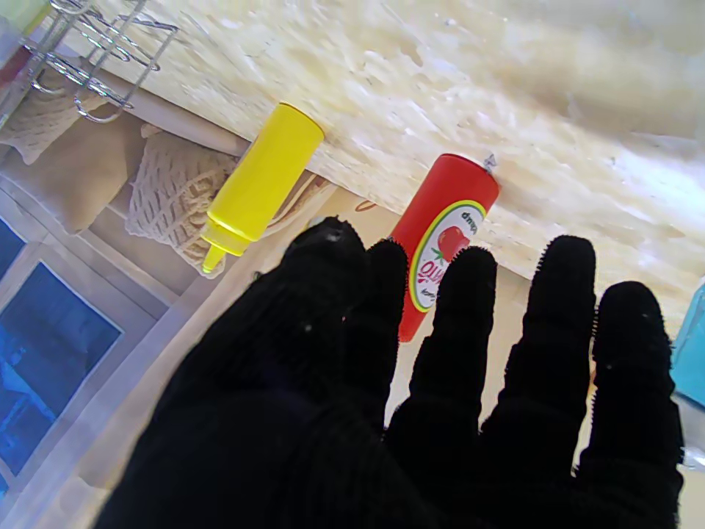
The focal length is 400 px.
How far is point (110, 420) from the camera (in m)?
0.489
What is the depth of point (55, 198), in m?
0.633
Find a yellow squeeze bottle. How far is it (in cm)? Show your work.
Position in the image: (256, 188)
Opposite edges: (230, 177), (277, 208)
Size in pixels = √((277 - 230)² + (208 - 177)²) = 56 px
Real size ≈ 4.5 cm
Distance from the camera = focal length · real size / size in pixels = 400 · 4.5 / 56 = 32.1 cm
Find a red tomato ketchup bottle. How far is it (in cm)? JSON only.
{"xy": [439, 225], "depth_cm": 23.7}
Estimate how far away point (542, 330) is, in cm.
12.0
